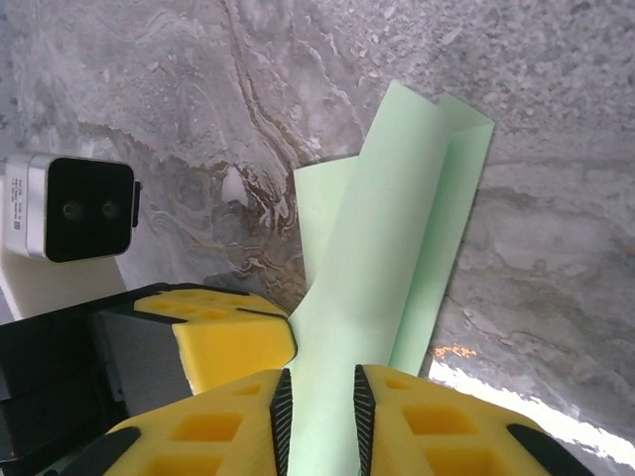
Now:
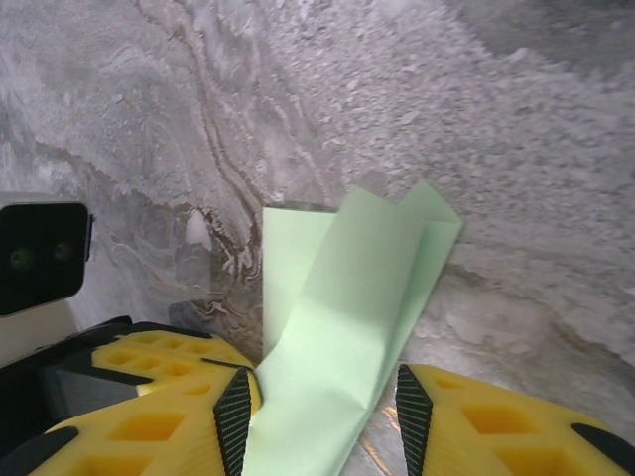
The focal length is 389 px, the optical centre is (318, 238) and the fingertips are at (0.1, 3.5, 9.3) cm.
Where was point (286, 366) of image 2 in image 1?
[318, 311]
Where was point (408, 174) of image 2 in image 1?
[450, 97]
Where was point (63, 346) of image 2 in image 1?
[109, 297]
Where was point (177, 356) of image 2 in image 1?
[214, 306]
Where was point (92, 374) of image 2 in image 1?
[133, 315]
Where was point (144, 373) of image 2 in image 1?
[182, 316]
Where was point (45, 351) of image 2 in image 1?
[93, 301]
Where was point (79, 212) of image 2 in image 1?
[125, 173]
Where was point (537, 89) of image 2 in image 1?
out of view
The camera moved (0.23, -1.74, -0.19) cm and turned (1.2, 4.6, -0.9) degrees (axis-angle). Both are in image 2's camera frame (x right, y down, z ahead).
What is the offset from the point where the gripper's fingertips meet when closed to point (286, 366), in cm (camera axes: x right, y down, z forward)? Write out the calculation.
Same point in image 1: (318, 311)
Lens distortion: small
Corrected for the turn = (318, 311) rotated by (-1.2, -4.6, 0.9) degrees = (285, 319)
Parallax in y = 319 - 366 = -47 px
Pixels from centre = 319 - 238 = 81 px
Depth = (focal length × move down - pixels from centre × move ahead) / parallax = (389 × (-1.74) - 81 × (-0.19)) / (-47) = (-676.86 - (-15.39)) / (-47) = -661.47 / (-47) = 14.1 cm
Right of the camera = (x - centre x) × depth / focal length = (286 - 318) × 14.1 / 389 = -1.2 cm
Down from the camera = (y - centre y) × depth / focal length = (366 - 238) × 14.1 / 389 = 4.6 cm
From the fingertips = (right, down, depth) - fingertips = (-1.2, 4.6, 14.1) - (0.1, 3.5, 9.3) = (-1.3, 1.1, 4.8) cm
Would the fingertips close on that exact spot? no
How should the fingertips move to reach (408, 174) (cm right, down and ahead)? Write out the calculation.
Same point in image 1: (450, 97)
Lens distortion: small
Corrected for the turn = (450, 97) rotated by (-1.2, -4.6, 0.9) degrees = (417, 111)
Parallax in y = 111 - 174 = -63 px
Pixels from centre = 111 - 238 = -127 px
Depth = (focal length × move down - pixels from centre × move ahead) / parallax = (389 × (-1.74) - (-127) × (-0.19)) / (-63) = (-676.86 - 24.13) / (-63) = -700.99 / (-63) = 11.1 cm
Right of the camera = (x - centre x) × depth / focal length = (408 - 318) × 11.1 / 389 = 2.6 cm
Down from the camera = (y - centre y) × depth / focal length = (174 - 238) × 11.1 / 389 = -1.8 cm
From the fingertips = (right, down, depth) - fingertips = (2.6, -1.8, 11.1) - (0.1, 3.5, 9.3) = (2.5, -5.3, 1.8) cm
Would the fingertips close on that exact spot? no
